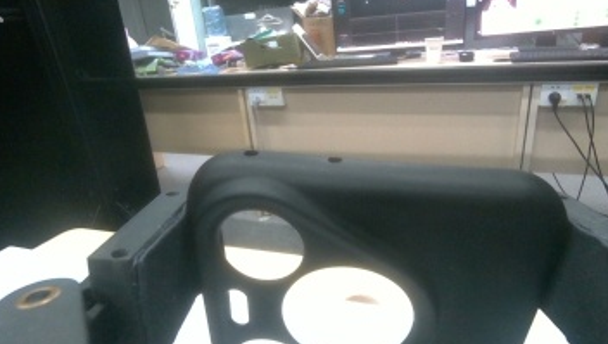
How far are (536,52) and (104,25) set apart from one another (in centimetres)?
157.4

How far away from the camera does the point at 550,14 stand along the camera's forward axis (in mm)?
1514

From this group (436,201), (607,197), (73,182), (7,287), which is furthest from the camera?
(73,182)

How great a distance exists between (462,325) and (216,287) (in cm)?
5.6

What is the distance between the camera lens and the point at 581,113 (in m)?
1.272

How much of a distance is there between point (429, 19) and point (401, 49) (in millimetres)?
173

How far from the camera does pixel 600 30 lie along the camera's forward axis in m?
1.483

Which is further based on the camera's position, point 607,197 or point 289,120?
point 289,120

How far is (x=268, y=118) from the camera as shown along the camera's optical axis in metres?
1.754

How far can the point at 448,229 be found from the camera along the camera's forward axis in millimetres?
74

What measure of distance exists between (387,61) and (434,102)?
11.60 inches

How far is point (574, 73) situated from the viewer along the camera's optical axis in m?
0.988

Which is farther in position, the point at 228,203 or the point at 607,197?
the point at 607,197

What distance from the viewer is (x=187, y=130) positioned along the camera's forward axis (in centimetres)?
193.5

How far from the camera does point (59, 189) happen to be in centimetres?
150.5

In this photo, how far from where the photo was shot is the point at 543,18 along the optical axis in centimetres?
152.4

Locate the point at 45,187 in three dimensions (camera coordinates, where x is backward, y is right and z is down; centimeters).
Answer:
(-145.3, -96.5, 5.9)

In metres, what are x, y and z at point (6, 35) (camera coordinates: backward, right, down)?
(-1.289, -0.978, -0.449)

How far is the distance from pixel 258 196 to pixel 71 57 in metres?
1.581

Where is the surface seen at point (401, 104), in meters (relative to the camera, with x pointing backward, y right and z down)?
(-1.532, 0.404, -0.278)

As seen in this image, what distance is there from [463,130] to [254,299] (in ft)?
5.142

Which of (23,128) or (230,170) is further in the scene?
(23,128)

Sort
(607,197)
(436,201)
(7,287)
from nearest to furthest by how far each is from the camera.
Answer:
1. (436,201)
2. (7,287)
3. (607,197)
